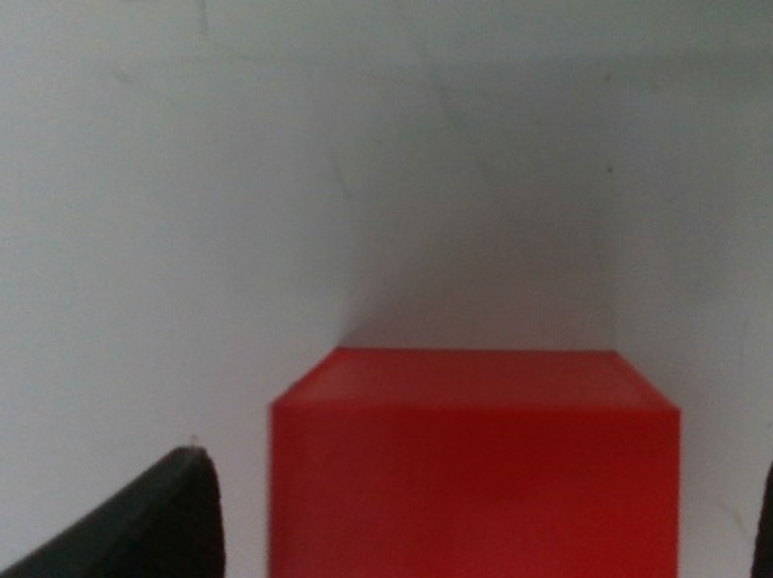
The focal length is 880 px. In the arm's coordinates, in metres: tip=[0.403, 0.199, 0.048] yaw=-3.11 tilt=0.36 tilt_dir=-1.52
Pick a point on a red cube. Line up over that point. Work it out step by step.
Red cube: pixel (474, 512)
Spot straight below the gripper: (479, 529)
Gap right in the picture ≈ -0.001 m
Gap up in the picture ≈ 0.006 m
Picture right, in the arm's axes = (cos(yaw), sin(yaw)) = (cos(-3.11), sin(-3.11)) = (-1.000, -0.032)
Picture up, in the arm's axes = (-sin(yaw), cos(yaw)) = (0.032, -1.000)
Move = gap right × picture right + gap up × picture up = -0.001 × (-1.000, -0.032) + 0.006 × (0.032, -1.000) = (0.001, -0.006) m
New position = tip + move = (0.403, 0.199) + (0.001, -0.006) = (0.404, 0.193) m
Length of the move = √(0.001² + (-0.006)²) = 0.006 m
Lined up before moving (within 0.02 m)? 0.006 < 0.02, so yes
